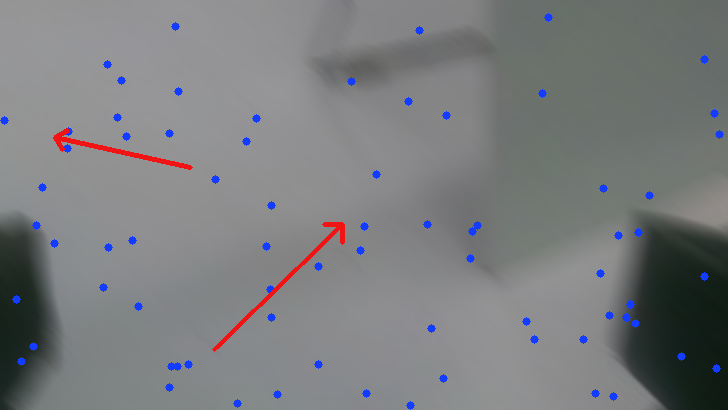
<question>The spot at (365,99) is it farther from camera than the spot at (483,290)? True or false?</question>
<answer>true</answer>
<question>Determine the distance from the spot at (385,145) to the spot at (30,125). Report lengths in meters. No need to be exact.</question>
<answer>around 0.17 m</answer>
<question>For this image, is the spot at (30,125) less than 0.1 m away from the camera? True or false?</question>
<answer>false</answer>
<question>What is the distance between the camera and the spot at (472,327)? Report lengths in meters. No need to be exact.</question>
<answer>around 0.21 m</answer>
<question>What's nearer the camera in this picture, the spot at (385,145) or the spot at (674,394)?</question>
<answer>the spot at (674,394)</answer>
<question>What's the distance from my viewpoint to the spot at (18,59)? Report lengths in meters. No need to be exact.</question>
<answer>around 0.33 m</answer>
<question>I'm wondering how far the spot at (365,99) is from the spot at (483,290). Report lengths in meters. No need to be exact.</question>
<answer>around 0.14 m</answer>
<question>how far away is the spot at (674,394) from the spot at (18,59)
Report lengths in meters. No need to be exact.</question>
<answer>around 0.35 m</answer>
